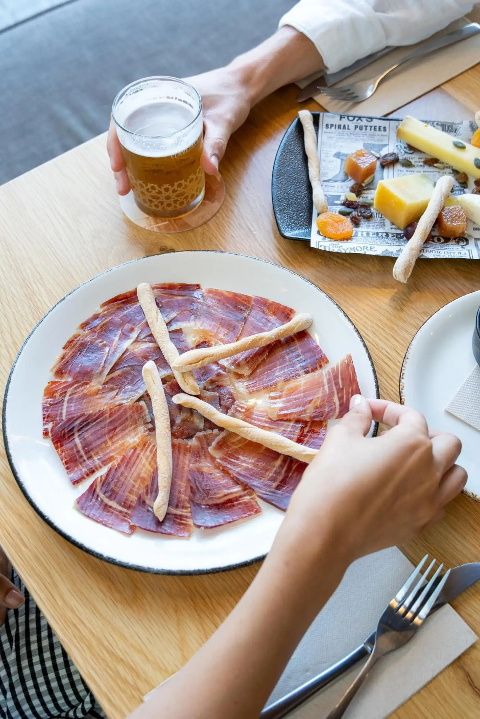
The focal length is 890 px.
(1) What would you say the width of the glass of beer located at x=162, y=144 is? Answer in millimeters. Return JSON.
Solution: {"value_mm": 67}
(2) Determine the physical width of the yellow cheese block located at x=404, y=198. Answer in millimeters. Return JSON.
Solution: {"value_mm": 40}
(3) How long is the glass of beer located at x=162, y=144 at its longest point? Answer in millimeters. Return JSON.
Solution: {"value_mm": 115}
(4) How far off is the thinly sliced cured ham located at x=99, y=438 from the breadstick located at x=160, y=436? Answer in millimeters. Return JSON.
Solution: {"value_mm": 48}
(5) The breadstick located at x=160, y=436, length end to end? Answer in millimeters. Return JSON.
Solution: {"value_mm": 113}
